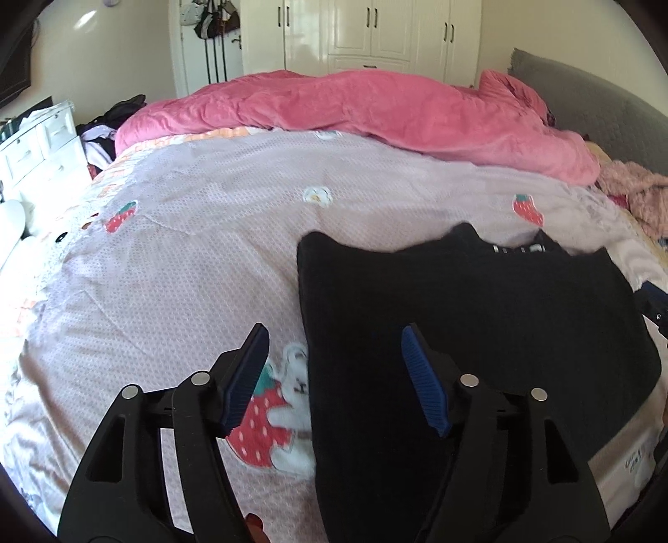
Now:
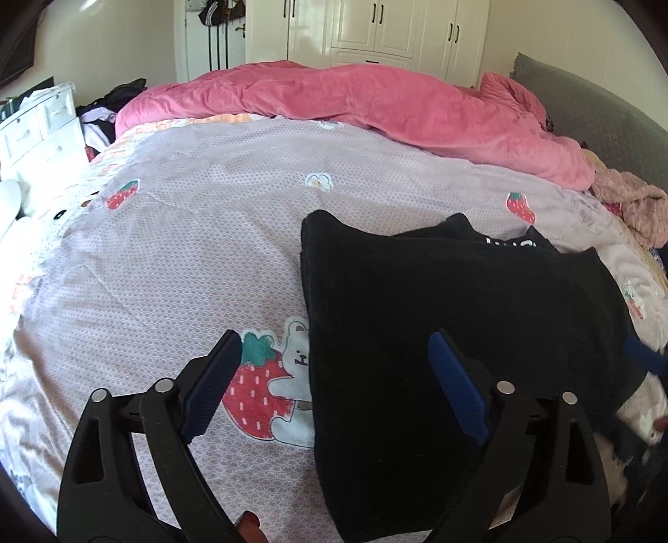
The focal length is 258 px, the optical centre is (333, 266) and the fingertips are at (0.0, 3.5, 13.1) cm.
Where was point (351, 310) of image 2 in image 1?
[350, 337]
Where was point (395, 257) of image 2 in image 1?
[396, 274]
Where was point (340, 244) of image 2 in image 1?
[337, 265]
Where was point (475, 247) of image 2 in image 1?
[481, 256]
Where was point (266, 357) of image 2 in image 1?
[265, 387]
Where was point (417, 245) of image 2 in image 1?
[420, 259]
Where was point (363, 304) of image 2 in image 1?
[363, 330]
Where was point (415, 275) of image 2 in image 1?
[418, 294]
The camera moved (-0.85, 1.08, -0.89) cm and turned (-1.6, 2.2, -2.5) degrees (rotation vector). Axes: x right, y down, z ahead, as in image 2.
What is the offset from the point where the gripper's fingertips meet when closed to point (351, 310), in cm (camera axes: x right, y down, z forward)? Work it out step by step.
In image 1: (350, 337)
Lens distortion: small
With the camera's turn undone = (350, 337) rotated by (1.6, -2.2, 2.5) degrees = (337, 330)
Disparity in y = 330 - 310 = 20 px
Pixels from centre = 330 - 266 = 64 px
Depth = (focal length × move down - pixels from centre × move ahead) / disparity = (258 × 1.08 - 64 × (-0.89)) / 20 = (278.64 - (-56.96)) / 20 = 335.6 / 20 = 16.8 cm
Right of the camera = (x - centre x) × depth / focal length = (351 - 333) × 16.8 / 258 = 1.2 cm
Down from the camera = (y - centre y) × depth / focal length = (310 - 266) × 16.8 / 258 = 2.9 cm
From the fingertips = (right, down, depth) - fingertips = (1.2, 2.9, 16.8) - (0.0, 3.5, 13.1) = (1.2, -0.6, 3.7) cm
Between the fingers? no
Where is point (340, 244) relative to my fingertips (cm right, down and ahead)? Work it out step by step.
In image 1: (337, 265)
Lens distortion: small
With the camera's turn undone = (337, 265) rotated by (1.6, -2.2, 2.5) degrees = (327, 258)
Disparity in y = 258 - 244 = 14 px
Pixels from centre = 258 - 266 = -8 px
Depth = (focal length × move down - pixels from centre × move ahead) / disparity = (258 × 1.08 - (-8) × (-0.89)) / 14 = (278.64 - 7.12) / 14 = 271.52 / 14 = 19.4 cm
Right of the camera = (x - centre x) × depth / focal length = (340 - 333) × 19.4 / 258 = 0.5 cm
Down from the camera = (y - centre y) × depth / focal length = (244 - 266) × 19.4 / 258 = -1.7 cm
From the fingertips = (right, down, depth) - fingertips = (0.5, -1.7, 19.4) - (0.0, 3.5, 13.1) = (0.5, -5.2, 6.3) cm
Between the fingers? no
